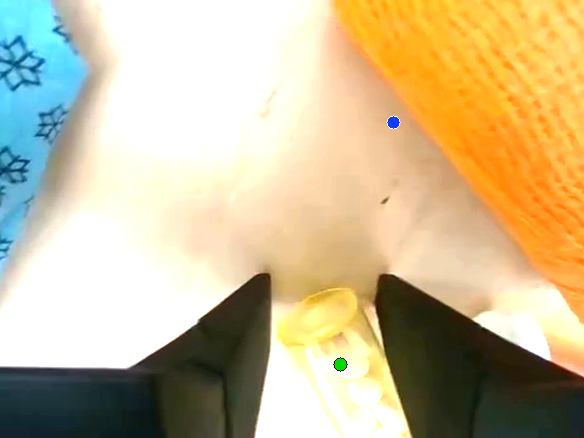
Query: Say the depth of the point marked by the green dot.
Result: 99 mm
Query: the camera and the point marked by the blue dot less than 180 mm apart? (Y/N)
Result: Y
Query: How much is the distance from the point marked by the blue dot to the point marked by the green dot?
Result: 60 mm
